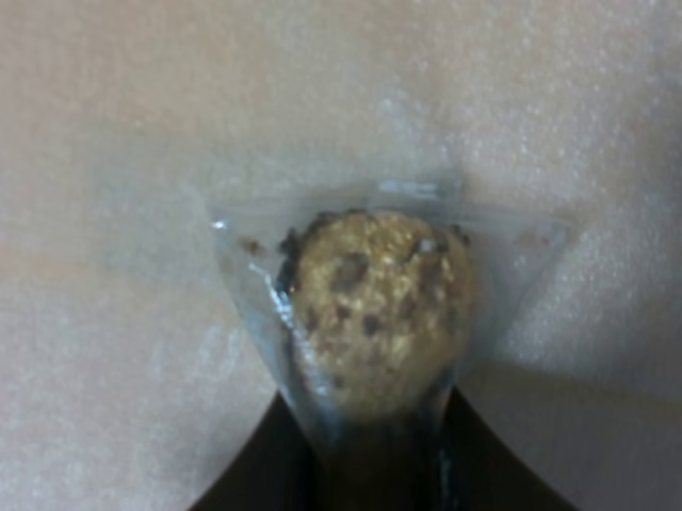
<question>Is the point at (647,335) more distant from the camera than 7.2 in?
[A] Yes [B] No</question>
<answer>[B]</answer>
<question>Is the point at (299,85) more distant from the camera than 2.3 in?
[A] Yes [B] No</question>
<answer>[A]</answer>
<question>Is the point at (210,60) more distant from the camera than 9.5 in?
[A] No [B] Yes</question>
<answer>[A]</answer>
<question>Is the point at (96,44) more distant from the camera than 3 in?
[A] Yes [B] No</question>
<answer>[A]</answer>
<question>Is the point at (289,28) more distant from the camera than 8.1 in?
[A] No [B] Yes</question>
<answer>[A]</answer>
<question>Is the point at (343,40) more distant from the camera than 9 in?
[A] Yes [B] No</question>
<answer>[B]</answer>
